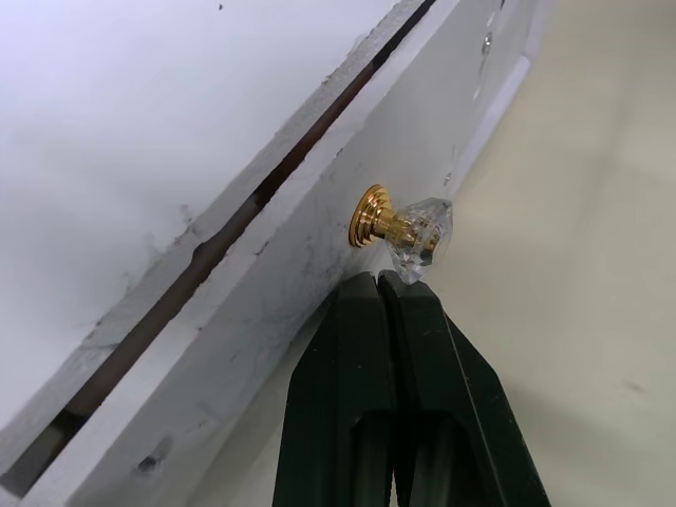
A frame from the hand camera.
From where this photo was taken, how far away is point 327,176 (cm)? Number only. 6.4
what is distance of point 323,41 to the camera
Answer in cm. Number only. 6.8
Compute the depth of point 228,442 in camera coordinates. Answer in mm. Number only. 77
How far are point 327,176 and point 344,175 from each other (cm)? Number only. 0.5
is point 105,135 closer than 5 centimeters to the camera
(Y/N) N
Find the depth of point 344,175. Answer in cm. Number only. 6.8
